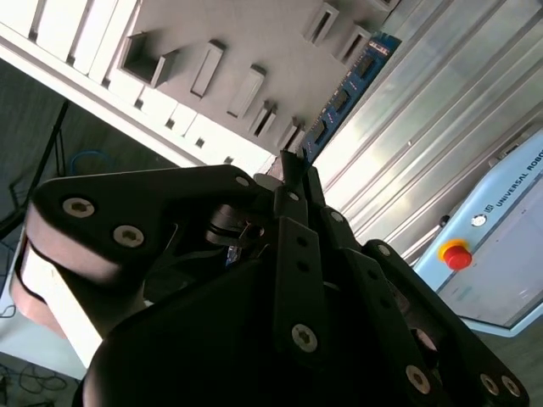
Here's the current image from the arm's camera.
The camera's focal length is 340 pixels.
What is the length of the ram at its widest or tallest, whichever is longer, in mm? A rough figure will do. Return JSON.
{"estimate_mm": 62}
